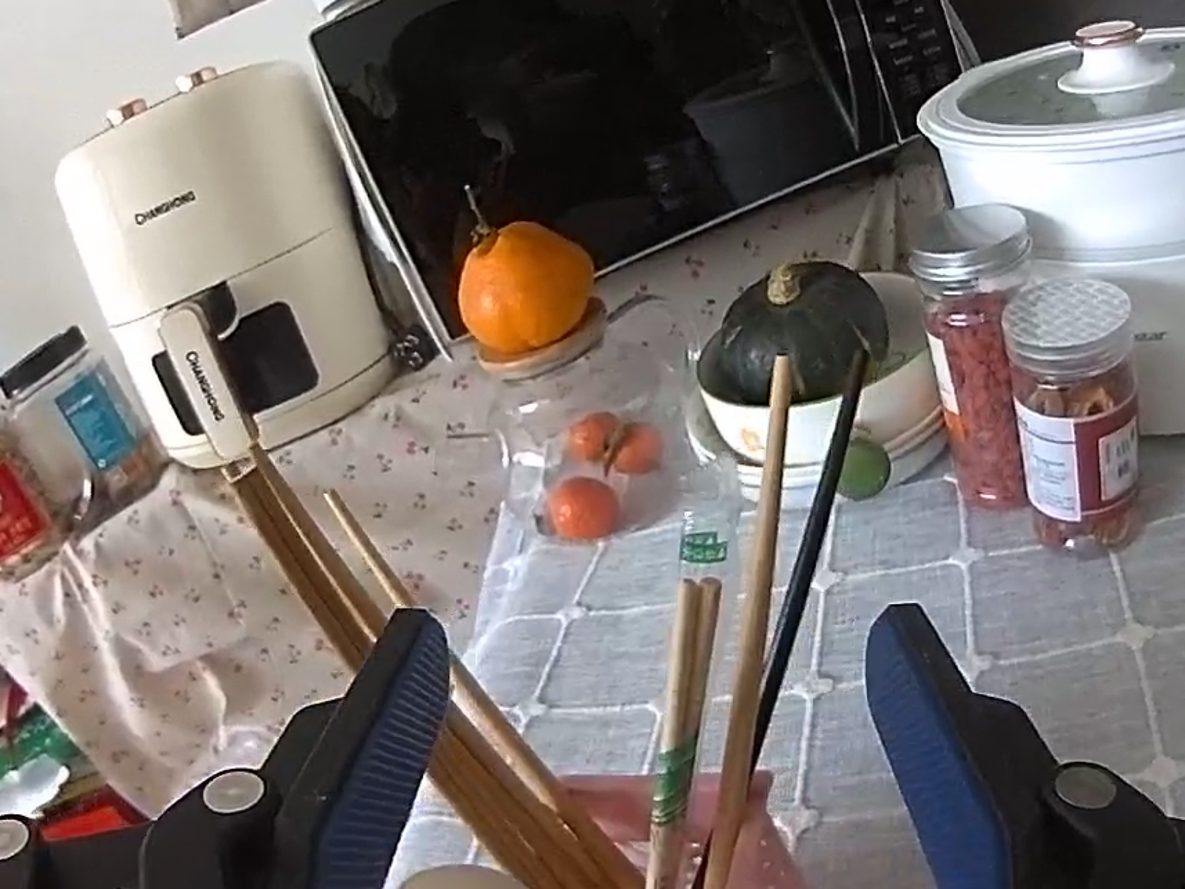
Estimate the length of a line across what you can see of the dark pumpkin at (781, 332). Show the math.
Actual size ≈ 9.9 cm
Endpoints: (713, 338), (887, 323)
Size in pixels = √((887 - 713)² + (338 - 323)²) = 175 px
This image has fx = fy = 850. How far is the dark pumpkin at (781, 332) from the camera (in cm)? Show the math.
Distance from the camera = focal length × actual size / size in pixels = 850 × 9.9 / 175 = 48.1 cm
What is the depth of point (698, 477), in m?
0.540
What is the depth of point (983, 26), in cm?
80.2
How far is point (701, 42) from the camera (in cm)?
55.8
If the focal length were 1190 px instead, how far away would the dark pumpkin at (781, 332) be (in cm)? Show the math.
Distance from the camera = focal length × actual size / size in pixels = 1190 × 9.9 / 175 = 67.3 cm
